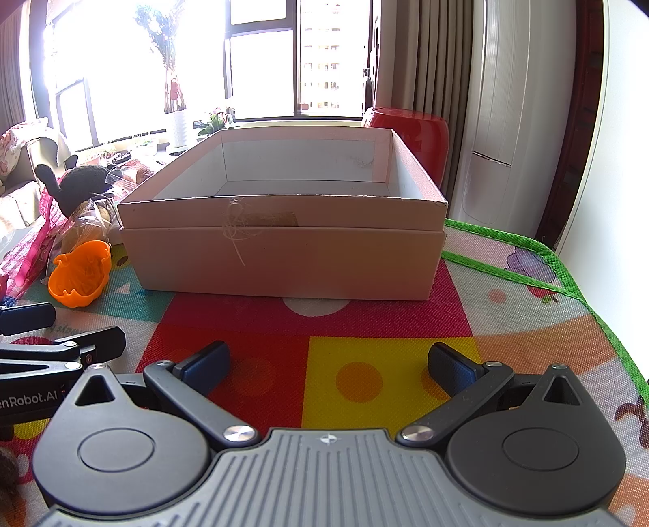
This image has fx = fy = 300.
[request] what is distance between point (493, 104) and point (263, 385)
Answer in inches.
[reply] 36.6
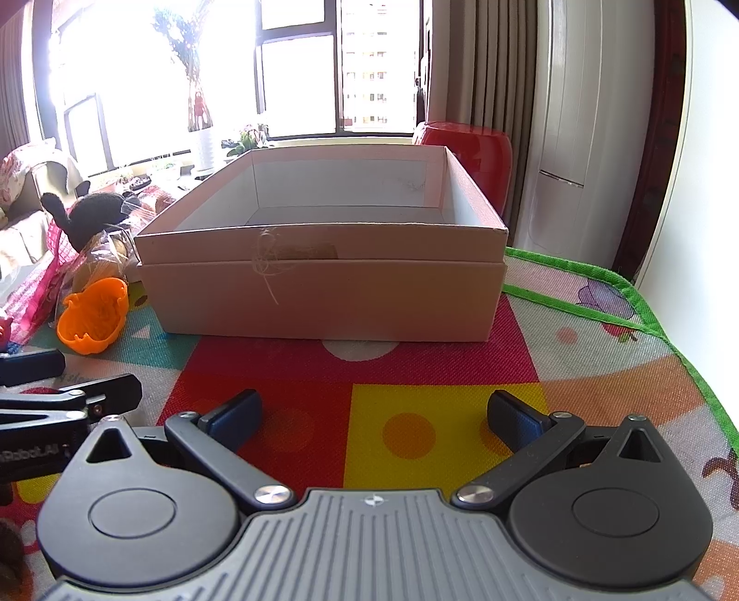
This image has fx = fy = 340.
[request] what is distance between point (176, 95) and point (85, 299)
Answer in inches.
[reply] 132.9
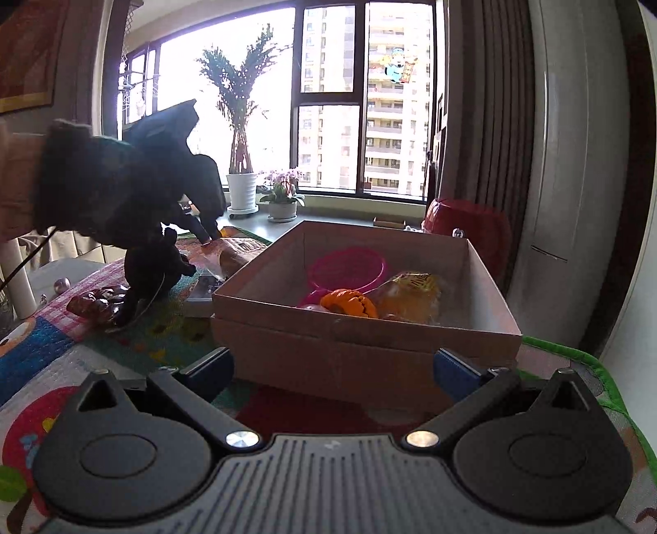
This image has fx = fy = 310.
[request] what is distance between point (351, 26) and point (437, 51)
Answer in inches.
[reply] 34.0
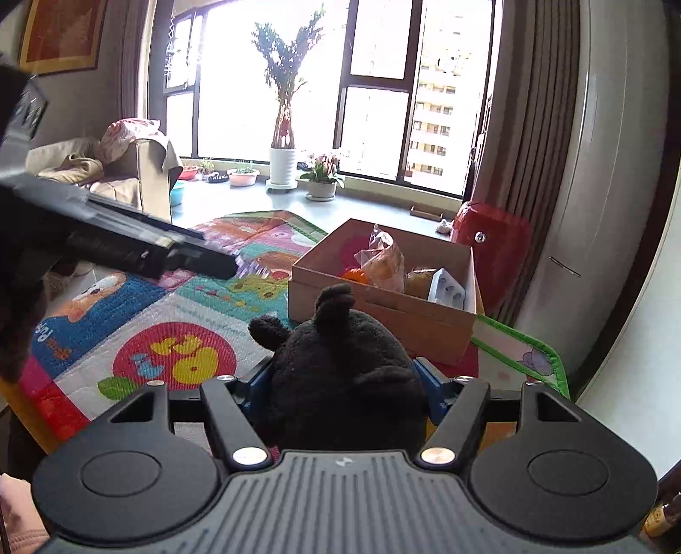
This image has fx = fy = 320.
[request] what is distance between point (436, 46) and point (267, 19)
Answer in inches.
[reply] 69.8
